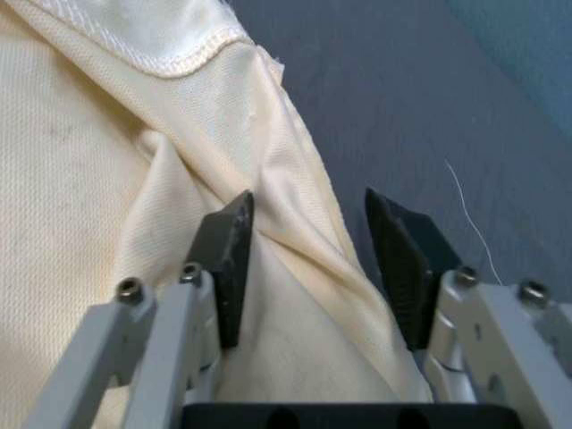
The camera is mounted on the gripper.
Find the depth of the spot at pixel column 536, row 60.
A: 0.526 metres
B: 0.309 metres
B: 0.309 metres
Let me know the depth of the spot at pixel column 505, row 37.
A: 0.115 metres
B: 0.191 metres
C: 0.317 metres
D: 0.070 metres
C: 0.317 metres
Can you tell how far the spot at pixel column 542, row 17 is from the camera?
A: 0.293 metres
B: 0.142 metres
A: 0.293 metres
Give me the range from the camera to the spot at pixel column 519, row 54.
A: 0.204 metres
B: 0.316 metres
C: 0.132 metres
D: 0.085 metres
B: 0.316 metres
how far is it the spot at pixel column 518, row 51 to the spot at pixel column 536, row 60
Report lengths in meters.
0.018 metres.
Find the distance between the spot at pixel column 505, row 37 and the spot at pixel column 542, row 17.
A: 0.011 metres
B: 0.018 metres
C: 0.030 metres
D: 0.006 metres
C: 0.030 metres
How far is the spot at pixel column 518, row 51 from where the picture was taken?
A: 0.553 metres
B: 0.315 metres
B: 0.315 metres
